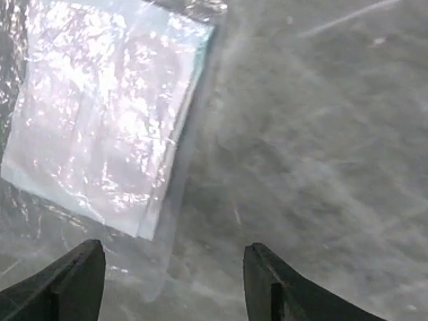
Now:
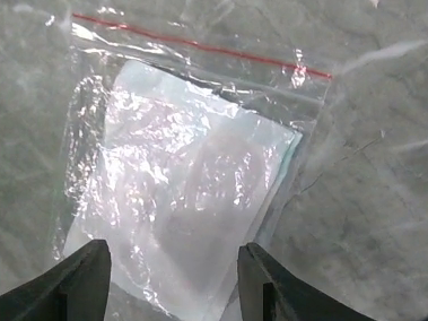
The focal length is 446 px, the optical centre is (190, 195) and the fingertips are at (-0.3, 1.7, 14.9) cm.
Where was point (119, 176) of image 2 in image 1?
[45, 87]
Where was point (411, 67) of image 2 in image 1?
out of view
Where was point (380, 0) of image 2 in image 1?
out of view
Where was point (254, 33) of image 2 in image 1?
out of view
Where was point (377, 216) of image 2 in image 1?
[293, 106]
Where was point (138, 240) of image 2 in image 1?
[68, 149]
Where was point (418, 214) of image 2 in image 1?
[330, 99]
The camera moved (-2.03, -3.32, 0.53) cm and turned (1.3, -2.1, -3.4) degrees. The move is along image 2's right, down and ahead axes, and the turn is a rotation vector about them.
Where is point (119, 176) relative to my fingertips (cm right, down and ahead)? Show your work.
Match in image 1: (45, 87)
Lens distortion: small
Corrected for the turn = (45, 87) rotated by (-1.3, 2.1, 3.4) degrees = (70, 91)
Shift in y = 91 − 176 = -85 px
Pixels from centre = 91 − 195 = -104 px
Depth = (focal length × move down − pixels from centre × move ahead) ÷ shift = (446 × (-3.32) − (-104) × 0.53) ÷ (-85) = (-1480.72 − (-55.12)) ÷ (-85) = -1425.6 ÷ (-85) = 16.8 cm
Right of the camera = (x − centre x) × depth ÷ focal length = (119 − 190) × 16.8 ÷ 446 = -2.7 cm
Down from the camera = (y − centre y) × depth ÷ focal length = (176 − 195) × 16.8 ÷ 446 = -0.7 cm
From the fingertips = (right, down, depth) − fingertips = (-2.7, -0.7, 16.8) − (-0.3, 1.7, 14.9) = (-2.4, -2.4, 1.9) cm
Would closing now pinch that exact spot? no
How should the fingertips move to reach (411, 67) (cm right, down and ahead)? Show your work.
Match in image 1: out of view, so can't triangulate
Depth ≈ 13.4 cm
Right of the camera = (x − centre x) × depth ÷ focal length = (411 − 190) × 13.4 ÷ 446 = 6.6 cm
Down from the camera = (y − centre y) × depth ÷ focal length = (67 − 195) × 13.4 ÷ 446 = -3.8 cm
From the fingertips = (right, down, depth) − fingertips = (6.6, -3.8, 13.4) − (-0.3, 1.7, 14.9) = (6.9, -5.5, -1.5) cm
Would closing now pinch that exact spot? no
